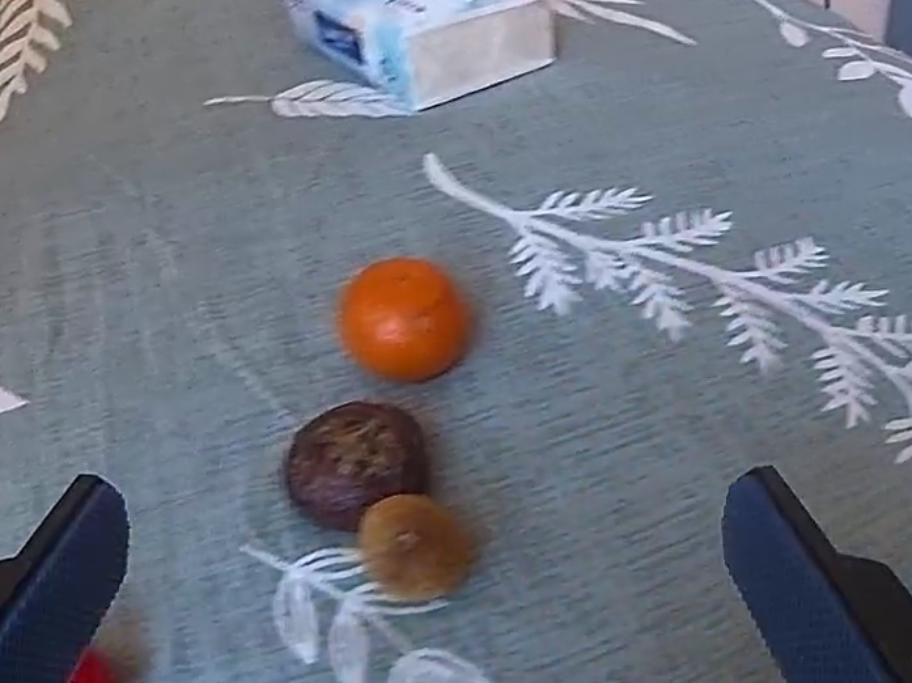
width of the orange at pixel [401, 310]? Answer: 4.1 centimetres
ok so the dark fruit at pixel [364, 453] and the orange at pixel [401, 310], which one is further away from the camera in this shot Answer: the orange
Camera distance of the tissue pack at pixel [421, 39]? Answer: 36.8 centimetres
